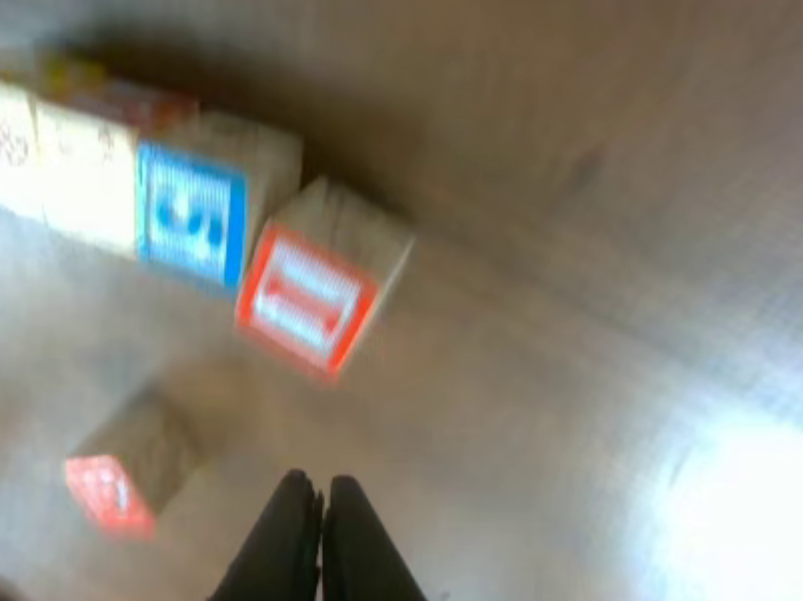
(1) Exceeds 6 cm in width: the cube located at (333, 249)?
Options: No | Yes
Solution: No
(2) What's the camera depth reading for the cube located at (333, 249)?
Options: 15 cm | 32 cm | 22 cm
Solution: 15 cm
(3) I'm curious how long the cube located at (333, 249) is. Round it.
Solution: 4 cm
